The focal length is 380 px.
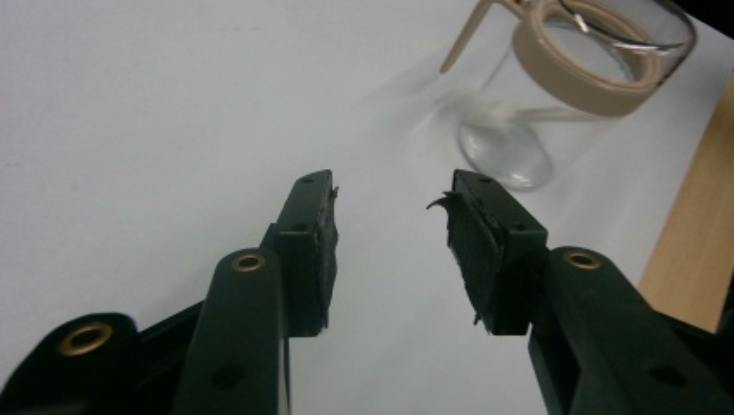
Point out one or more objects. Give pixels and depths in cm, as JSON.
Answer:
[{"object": "jar", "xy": [554, 95], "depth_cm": 19.1}]

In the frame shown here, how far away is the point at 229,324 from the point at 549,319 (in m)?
0.057

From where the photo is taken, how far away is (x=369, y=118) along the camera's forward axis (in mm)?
263

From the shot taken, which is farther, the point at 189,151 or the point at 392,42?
the point at 392,42

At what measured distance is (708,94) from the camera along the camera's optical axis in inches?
15.82

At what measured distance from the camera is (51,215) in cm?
18.0

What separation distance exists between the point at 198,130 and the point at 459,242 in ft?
0.605

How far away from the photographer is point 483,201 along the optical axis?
3.56 inches

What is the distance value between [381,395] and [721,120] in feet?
1.473

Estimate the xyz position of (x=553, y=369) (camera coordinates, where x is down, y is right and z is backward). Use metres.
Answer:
(0.029, 0.034, -0.067)

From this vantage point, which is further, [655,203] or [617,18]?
[655,203]

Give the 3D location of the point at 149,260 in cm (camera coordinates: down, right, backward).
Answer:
(2.6, -10.4, -18.0)

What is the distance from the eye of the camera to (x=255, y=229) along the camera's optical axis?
0.660ft

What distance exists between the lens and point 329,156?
0.238 metres

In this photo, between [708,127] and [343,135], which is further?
[708,127]

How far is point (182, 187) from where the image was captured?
0.203 m

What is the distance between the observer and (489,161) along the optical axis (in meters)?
0.263

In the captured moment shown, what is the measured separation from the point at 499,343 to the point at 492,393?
0.086ft
